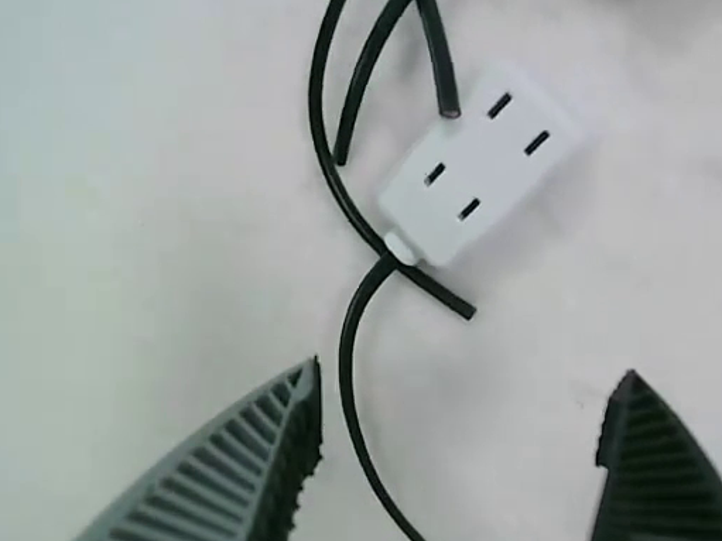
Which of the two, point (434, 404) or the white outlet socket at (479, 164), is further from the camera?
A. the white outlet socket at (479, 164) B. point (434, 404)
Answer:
B
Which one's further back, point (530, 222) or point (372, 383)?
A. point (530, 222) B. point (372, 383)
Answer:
B
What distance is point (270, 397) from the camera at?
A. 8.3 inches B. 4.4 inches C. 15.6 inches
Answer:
B
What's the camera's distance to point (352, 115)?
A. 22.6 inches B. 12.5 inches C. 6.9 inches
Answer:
C
